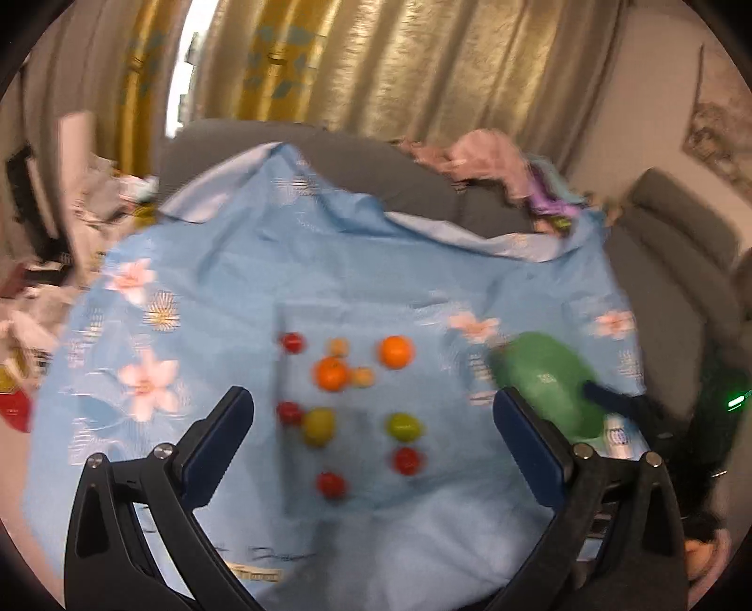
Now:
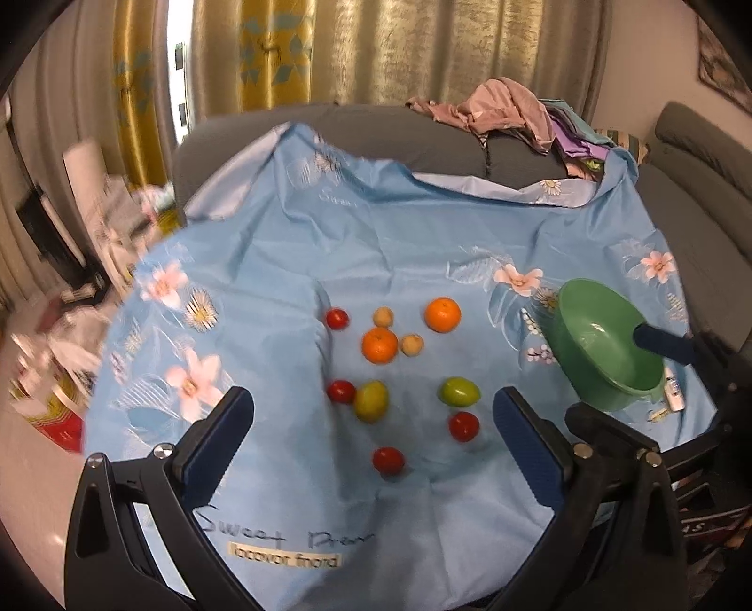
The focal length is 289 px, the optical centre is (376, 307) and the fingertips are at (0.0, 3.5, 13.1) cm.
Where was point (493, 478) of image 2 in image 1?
[434, 511]
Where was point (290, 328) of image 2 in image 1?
[248, 344]
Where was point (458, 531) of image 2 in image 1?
[397, 558]
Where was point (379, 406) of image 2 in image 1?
[326, 433]
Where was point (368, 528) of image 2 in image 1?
[309, 547]
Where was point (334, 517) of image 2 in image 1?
[277, 533]
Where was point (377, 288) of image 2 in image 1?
[336, 318]
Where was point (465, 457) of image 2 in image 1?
[407, 489]
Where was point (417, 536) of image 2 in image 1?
[356, 560]
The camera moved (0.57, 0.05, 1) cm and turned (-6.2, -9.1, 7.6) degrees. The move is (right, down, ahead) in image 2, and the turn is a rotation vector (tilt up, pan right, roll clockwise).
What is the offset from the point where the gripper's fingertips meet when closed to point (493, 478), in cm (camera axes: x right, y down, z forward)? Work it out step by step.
Same point in image 1: (434, 511)
Lens distortion: too large to triangulate
Depth by eye ≈ 21.1 cm
Right of the camera ≈ 10.5 cm
Down from the camera ≈ 15.5 cm
Offset = (right, down, depth) - fingertips = (10.5, 15.5, 21.1) - (0.0, 3.5, 13.1) = (10.5, 12.0, 8.0) cm
Between the fingers? no
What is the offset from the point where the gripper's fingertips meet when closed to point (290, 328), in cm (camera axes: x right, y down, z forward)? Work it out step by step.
Same point in image 1: (248, 344)
Lens distortion: too large to triangulate
Depth by eye ≈ 30.3 cm
Right of the camera ≈ -9.4 cm
Down from the camera ≈ 2.3 cm
Offset = (right, down, depth) - fingertips = (-9.4, 2.3, 30.3) - (0.0, 3.5, 13.1) = (-9.4, -1.2, 17.2) cm
Between the fingers? no
